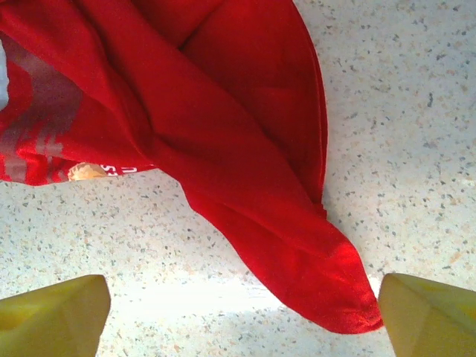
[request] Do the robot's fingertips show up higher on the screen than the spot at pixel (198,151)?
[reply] No.
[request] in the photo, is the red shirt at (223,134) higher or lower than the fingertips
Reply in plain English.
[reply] The red shirt at (223,134) is higher in the photo.
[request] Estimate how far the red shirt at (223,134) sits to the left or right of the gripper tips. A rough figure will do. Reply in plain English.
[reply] The left/right gap between the gripper fingers and the red shirt at (223,134) measures 0.01 meters to the left.
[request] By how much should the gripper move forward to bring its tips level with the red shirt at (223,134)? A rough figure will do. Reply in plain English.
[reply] The fingertips would draw level with the red shirt at (223,134) after a forward move of 0.08 meters.
